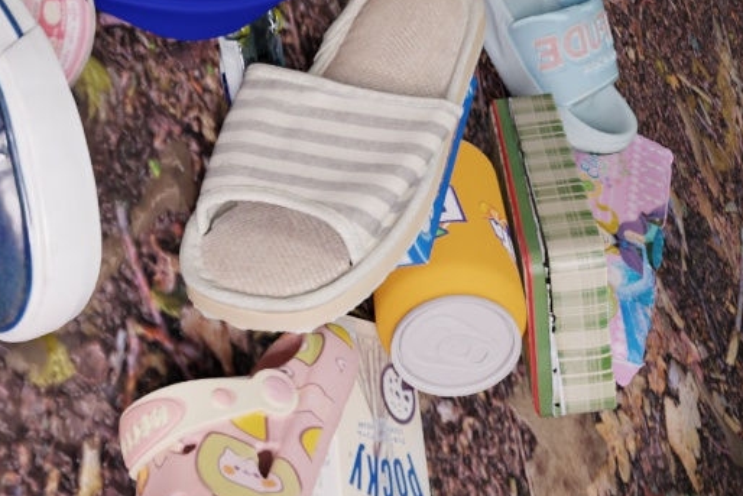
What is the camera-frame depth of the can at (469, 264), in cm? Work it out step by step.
Edges: (497, 178), (392, 363)
True size across the view ≈ 11.7 cm
Size in pixels = √((497 - 392)² + (363 - 178)²) = 213 px
Focal length ≈ 1330 px
Depth = focal length · true size / size in pixels = 1330 · 11.7 / 213 = 73.1 cm
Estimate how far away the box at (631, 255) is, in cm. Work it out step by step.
Edges: (585, 153), (626, 385)
True size across the view ≈ 17.5 cm
Size in pixels = √((626 - 585)² + (385 - 153)²) = 236 px
Depth = focal length · true size / size in pixels = 1330 · 17.5 / 236 = 98.6 cm
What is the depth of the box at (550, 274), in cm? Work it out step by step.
Edges: (539, 94), (584, 413)
True size across the view ≈ 19.5 cm
Size in pixels = √((584 - 539)² + (413 - 94)²) = 322 px
Depth = focal length · true size / size in pixels = 1330 · 19.5 / 322 = 80.5 cm
